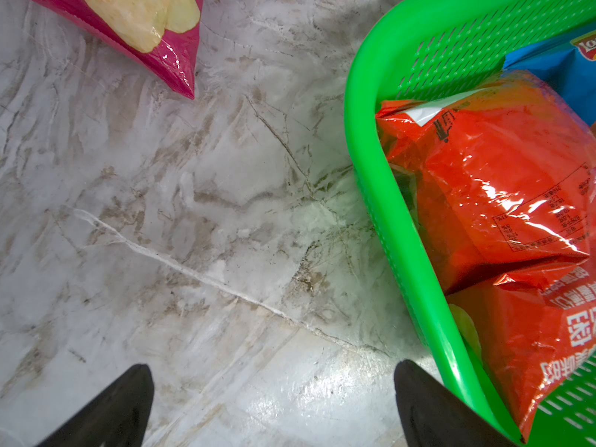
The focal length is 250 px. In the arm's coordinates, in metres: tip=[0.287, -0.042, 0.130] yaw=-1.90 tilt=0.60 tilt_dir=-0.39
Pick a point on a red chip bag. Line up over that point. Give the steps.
Red chip bag: at (523, 200)
Spot straight below the gripper: (267, 315)
Offset right in the image ≈ 0.134 m
Offset up in the image ≈ 0.070 m
Image right, in the arm's axes = (cos(yaw), sin(yaw)) = (cos(-1.90), sin(-1.90)) = (-0.323, -0.946)
Image up, in the arm's axes = (-sin(yaw), cos(yaw)) = (0.946, -0.323)
Move = offset right · image right + offset up · image up = 0.134 · (-0.323, -0.946) + 0.070 · (0.946, -0.323) = (0.023, -0.149) m
New position = tip + move = (0.287, -0.042) + (0.023, -0.149) = (0.310, -0.191) m
Distance to move = √(0.023² + (-0.149)²) = 0.151 m
Lined up before the move (within 0.02 m)? 0.151 ≥ 0.02, so no
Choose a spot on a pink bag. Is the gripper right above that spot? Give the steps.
Pink bag: at (171, 59)
Spot straight below the gripper: (267, 315)
Offset right in the image ≈ -0.072 m
Offset up in the image ≈ 0.183 m
Image right, in the arm's axes = (cos(yaw), sin(yaw)) = (cos(-1.90), sin(-1.90)) = (-0.323, -0.946)
Image up, in the arm's axes = (-sin(yaw), cos(yaw)) = (0.946, -0.323)
Move = offset right · image right + offset up · image up = -0.072 · (-0.323, -0.946) + 0.183 · (0.946, -0.323) = (0.196, 0.009) m
New position = tip + move = (0.287, -0.042) + (0.196, 0.009) = (0.483, -0.033) m
Distance to move = √(0.196² + 0.009²) = 0.196 m
Lined up (within 0.02 m)? 0.196 ≥ 0.02, so no
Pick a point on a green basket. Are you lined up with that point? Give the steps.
Green basket: at (437, 45)
Spot straight below the gripper: (267, 315)
Offset right in the image ≈ 0.104 m
Offset up in the image ≈ 0.165 m
Image right, in the arm's axes = (cos(yaw), sin(yaw)) = (cos(-1.90), sin(-1.90)) = (-0.323, -0.946)
Image up, in the arm's axes = (-sin(yaw), cos(yaw)) = (0.946, -0.323)
Move = offset right · image right + offset up · image up = 0.104 · (-0.323, -0.946) + 0.165 · (0.946, -0.323) = (0.122, -0.152) m
New position = tip + move = (0.287, -0.042) + (0.122, -0.152) = (0.409, -0.194) m
Distance to move = √(0.122² + (-0.152)²) = 0.195 m
Lined up (within 0.02 m)? 0.195 ≥ 0.02, so no
